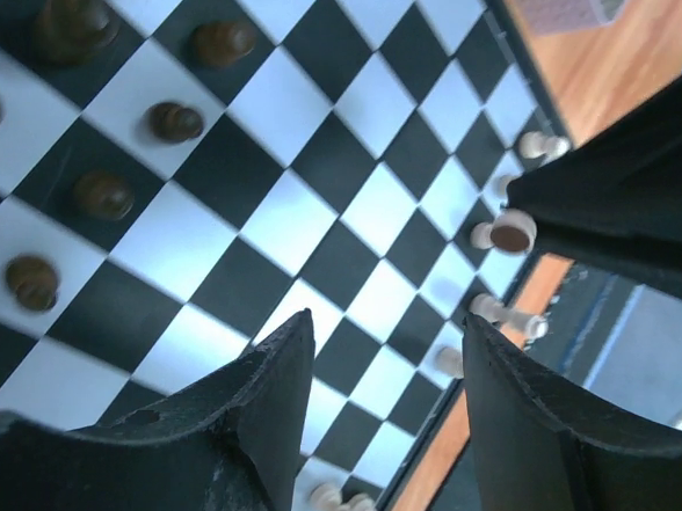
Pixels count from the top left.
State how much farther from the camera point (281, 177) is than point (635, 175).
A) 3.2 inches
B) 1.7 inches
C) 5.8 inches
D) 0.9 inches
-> A
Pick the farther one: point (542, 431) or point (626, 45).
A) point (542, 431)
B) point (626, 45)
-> B
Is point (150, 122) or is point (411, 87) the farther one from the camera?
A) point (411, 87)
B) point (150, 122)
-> A
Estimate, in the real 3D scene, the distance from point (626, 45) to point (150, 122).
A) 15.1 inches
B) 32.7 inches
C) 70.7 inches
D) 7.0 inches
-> A
